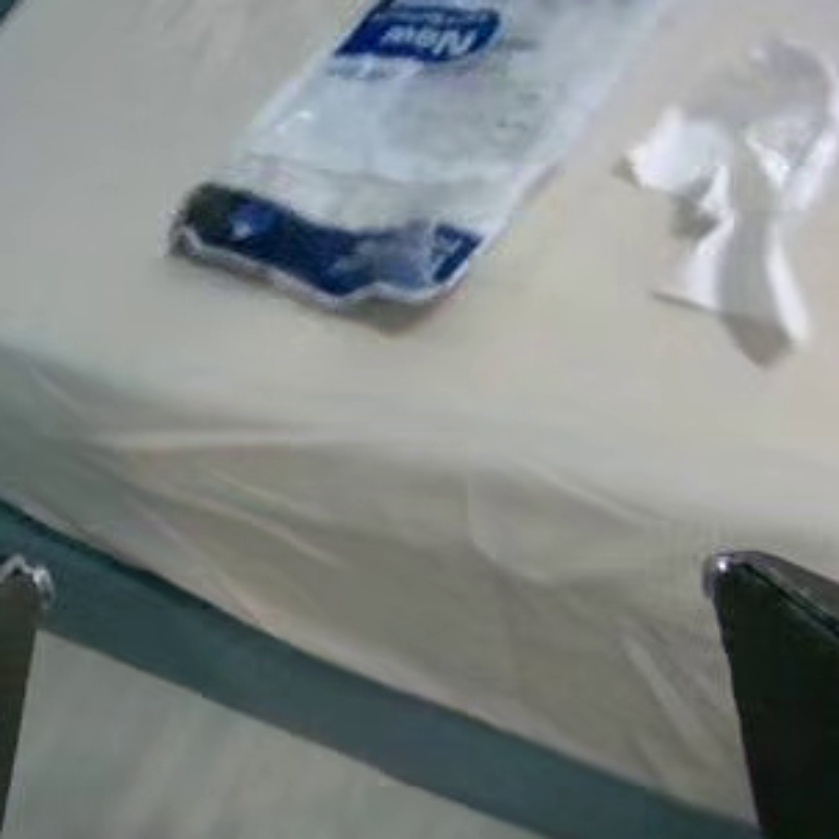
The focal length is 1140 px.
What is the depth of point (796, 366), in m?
0.423
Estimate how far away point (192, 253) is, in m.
0.558
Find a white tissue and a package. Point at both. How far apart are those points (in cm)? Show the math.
White tissue: at (749, 150), depth ≈ 47.6 cm
Package: at (391, 159), depth ≈ 54.0 cm
Offset in the image plane ≈ 14.5 cm
Depth offset = 54.0 − 47.6 = 6.4 cm
Total distance = √(offset in the image plane² + depth offset²) = √(14.5² + 6.4²) = 15.8 cm
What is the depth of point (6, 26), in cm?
74.1
